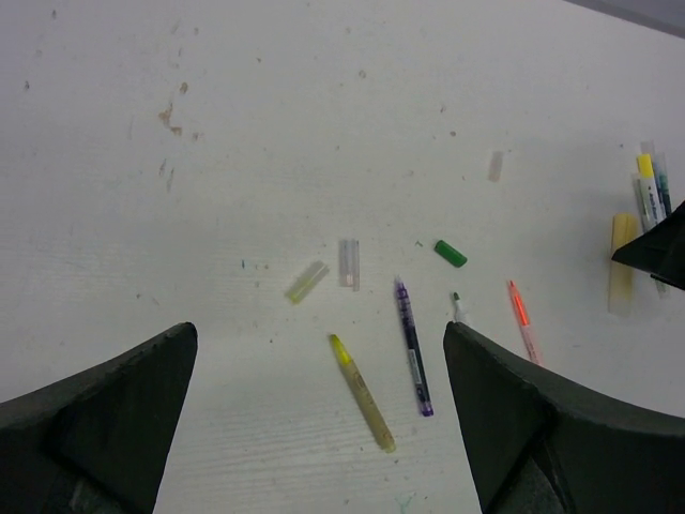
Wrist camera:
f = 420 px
Question: What depth does the camera see point (491, 410) at? (Unit: cm) Just the number.
Answer: 10.4

Question: How far away from the viewer does point (543, 274) sit? (Unit: cm) Just the number.
Answer: 43.1

Question: What's the z-distance of point (130, 371) from the camera? (Unit: cm) Just the number.
Answer: 9.8

Question: Point (81, 46) — depth? (Unit: cm) Just the number.
Answer: 31.5

